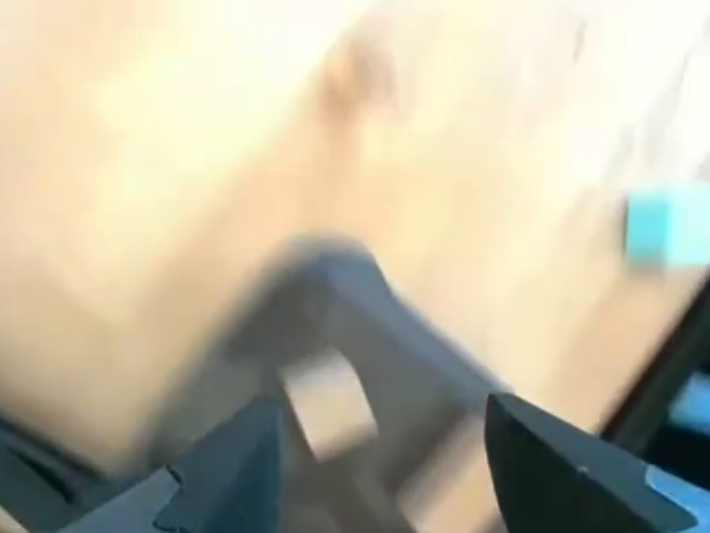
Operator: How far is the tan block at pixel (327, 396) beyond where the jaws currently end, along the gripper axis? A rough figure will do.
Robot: Approximately 15 centimeters
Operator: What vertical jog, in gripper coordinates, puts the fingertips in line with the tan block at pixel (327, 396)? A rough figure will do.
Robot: Down: 7 centimeters
